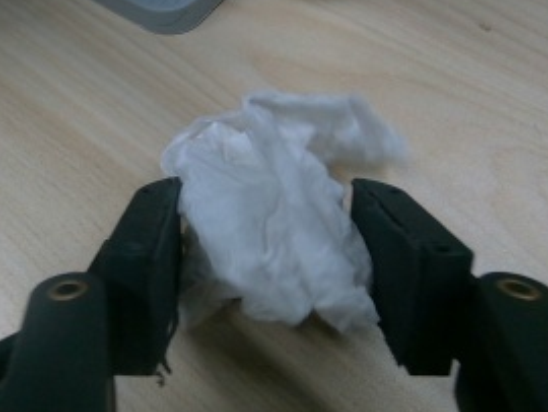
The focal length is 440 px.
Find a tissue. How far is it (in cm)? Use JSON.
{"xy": [277, 216], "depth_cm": 8.7}
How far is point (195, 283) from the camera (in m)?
0.087
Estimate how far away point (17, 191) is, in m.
0.119
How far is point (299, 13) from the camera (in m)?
0.145
